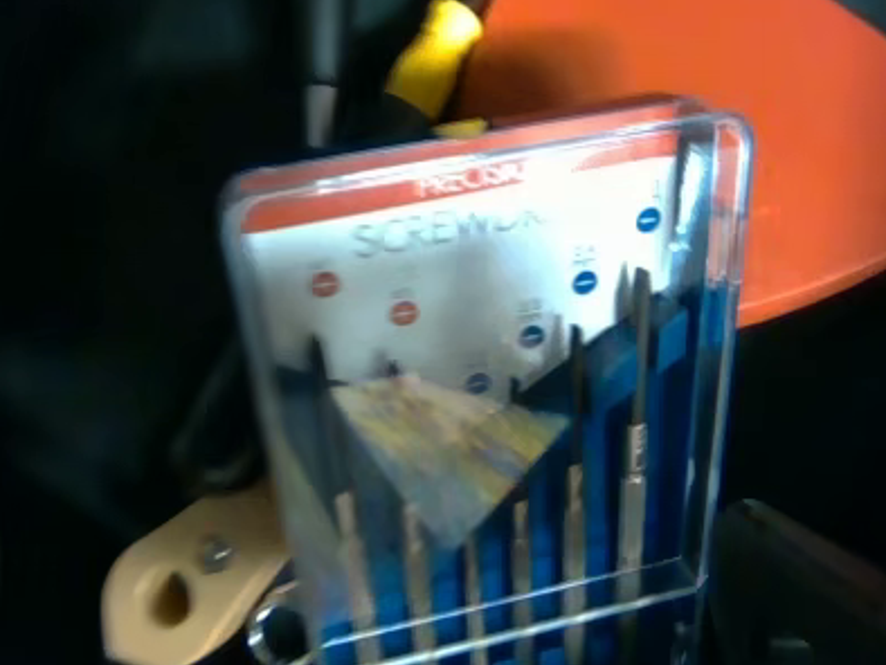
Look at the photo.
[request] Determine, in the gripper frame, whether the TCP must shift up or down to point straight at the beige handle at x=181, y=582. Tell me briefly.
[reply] Shift down.
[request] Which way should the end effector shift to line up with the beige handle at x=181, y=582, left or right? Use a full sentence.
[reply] With the gripper as reference, the beige handle at x=181, y=582 sits to the left.
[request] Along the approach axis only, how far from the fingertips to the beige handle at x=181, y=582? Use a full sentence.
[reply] The along-axis distance from the fingertips to the beige handle at x=181, y=582 works out to 0.026 m.
